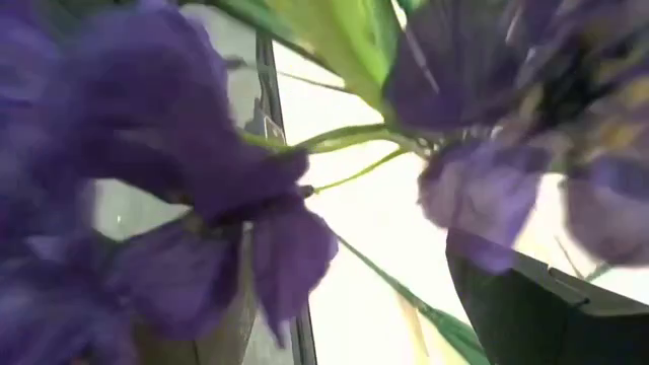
After flipping this image so left swaps with right, is the leaf @ (x=456, y=331) on the right or left?
[a] left
[b] right
a
After a vertical cut through the gripper's center, which piece, left or right, should I keep to get rid of the leaf @ (x=456, y=331)?
[a] right
[b] left
b
Compared with the leaf @ (x=456, y=331), does the green stem @ (x=366, y=170) have more room between it and the photo's top edge?
[a] yes
[b] no
b
